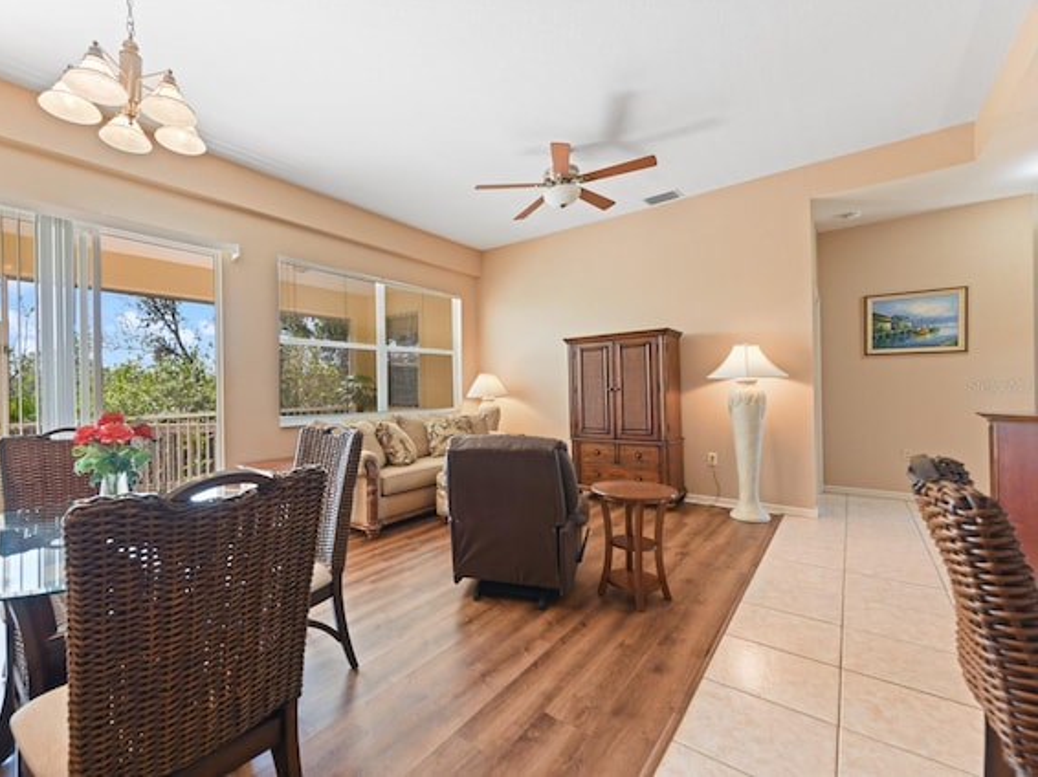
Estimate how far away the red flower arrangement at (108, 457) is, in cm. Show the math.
Edge pixels: (72, 451), (153, 451)
Actual size ≈ 28.3 cm
Apparent size = 153 - 72 = 81 px
Focal length ≈ 480 px
Depth = focal length · actual size / apparent size = 480 · 28.3 / 81 = 167.7 cm
